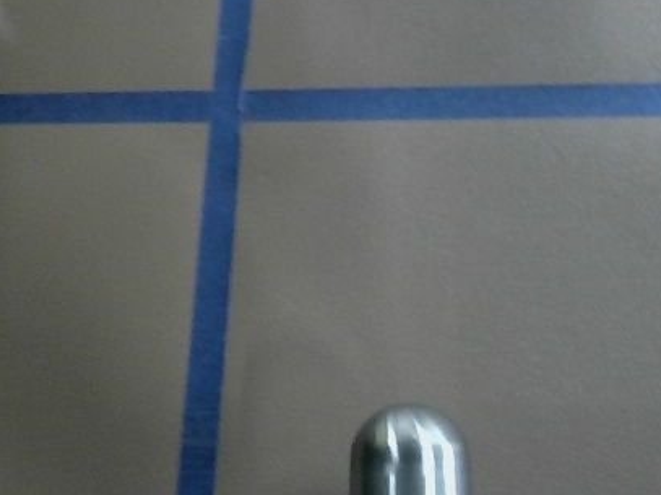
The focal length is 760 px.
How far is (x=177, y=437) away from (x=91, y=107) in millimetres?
98

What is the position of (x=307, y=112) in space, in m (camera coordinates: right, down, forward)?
(-0.006, -0.038, 0.213)

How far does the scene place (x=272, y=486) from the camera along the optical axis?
19.1 cm

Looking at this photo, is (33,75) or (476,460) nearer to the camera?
(476,460)

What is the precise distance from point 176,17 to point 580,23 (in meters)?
0.117

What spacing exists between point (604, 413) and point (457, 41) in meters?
0.108

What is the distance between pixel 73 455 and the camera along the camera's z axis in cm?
19.9

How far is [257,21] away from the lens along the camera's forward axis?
0.726ft

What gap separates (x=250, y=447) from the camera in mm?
194

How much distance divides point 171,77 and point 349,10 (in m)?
0.055

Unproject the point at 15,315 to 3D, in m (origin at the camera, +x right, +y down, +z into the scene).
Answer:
(-0.086, 0.019, 0.210)

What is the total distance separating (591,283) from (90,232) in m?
0.136

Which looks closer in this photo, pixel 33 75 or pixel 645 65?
pixel 645 65

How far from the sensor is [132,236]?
0.693ft

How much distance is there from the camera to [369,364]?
19.4cm

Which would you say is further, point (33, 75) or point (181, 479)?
point (33, 75)

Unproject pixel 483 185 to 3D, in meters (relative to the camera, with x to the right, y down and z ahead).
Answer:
(0.041, -0.017, 0.201)

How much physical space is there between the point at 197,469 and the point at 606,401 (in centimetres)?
10.4

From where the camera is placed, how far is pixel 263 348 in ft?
0.653

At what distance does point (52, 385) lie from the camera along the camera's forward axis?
0.670ft

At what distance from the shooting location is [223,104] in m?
0.217
